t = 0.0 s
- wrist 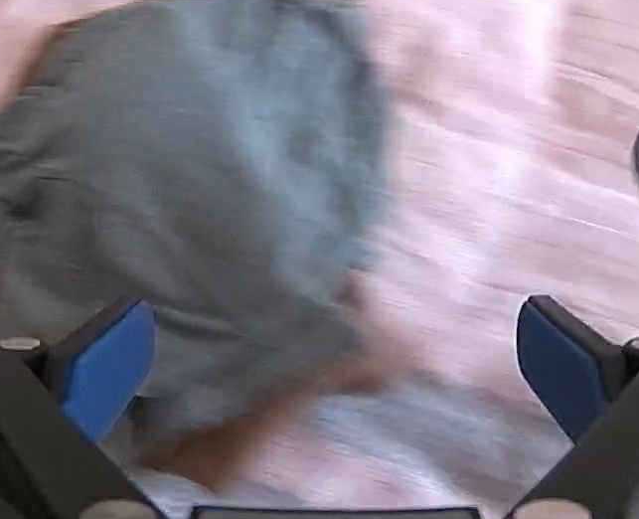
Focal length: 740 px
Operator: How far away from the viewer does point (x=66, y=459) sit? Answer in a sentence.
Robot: The camera sees point (x=66, y=459) at a depth of 7.4 centimeters.
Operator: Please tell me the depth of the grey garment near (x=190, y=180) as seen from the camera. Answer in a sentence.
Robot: The grey garment near (x=190, y=180) lies at roughly 39.7 centimeters from the camera.
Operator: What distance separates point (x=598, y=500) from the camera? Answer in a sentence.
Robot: In this image, the depth of point (x=598, y=500) is roughly 6.7 centimeters.
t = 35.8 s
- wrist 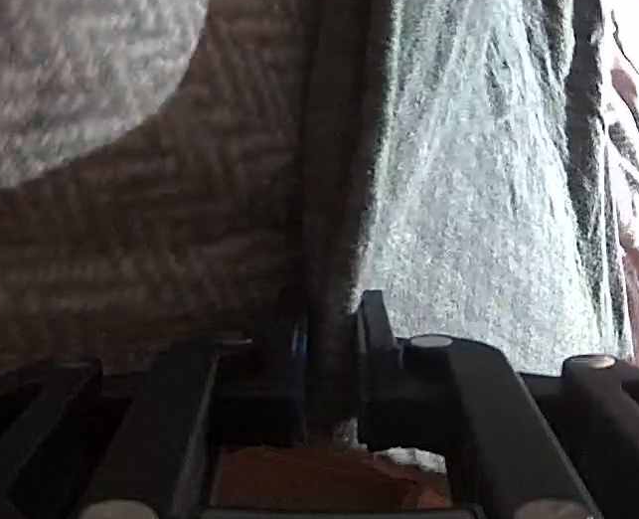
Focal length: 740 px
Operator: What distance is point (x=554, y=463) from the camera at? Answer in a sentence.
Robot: The camera sees point (x=554, y=463) at a depth of 7.3 centimeters.
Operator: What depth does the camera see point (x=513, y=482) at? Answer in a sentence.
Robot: The camera is separated from point (x=513, y=482) by 7.0 centimeters.
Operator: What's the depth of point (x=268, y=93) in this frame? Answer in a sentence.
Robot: The distance from the camera to point (x=268, y=93) is 16.1 centimeters.
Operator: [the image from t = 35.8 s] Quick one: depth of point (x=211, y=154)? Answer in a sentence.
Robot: Point (x=211, y=154) lies at roughly 15.1 centimeters from the camera.
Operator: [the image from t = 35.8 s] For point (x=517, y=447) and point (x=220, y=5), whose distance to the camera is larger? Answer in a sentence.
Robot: Between point (x=517, y=447) and point (x=220, y=5), the one lying at greater depth is point (x=220, y=5).
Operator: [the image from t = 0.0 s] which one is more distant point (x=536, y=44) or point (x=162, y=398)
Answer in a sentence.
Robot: When point (x=536, y=44) and point (x=162, y=398) are compared by camera distance, the farther is point (x=536, y=44).
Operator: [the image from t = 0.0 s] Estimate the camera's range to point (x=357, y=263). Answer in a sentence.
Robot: Point (x=357, y=263) lies at roughly 41.9 centimeters from the camera.
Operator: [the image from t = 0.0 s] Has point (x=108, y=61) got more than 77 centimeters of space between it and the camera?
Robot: Nope
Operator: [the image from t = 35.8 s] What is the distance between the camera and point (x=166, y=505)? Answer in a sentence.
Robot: Seen from the camera, point (x=166, y=505) lies at a depth of 6.6 centimeters.
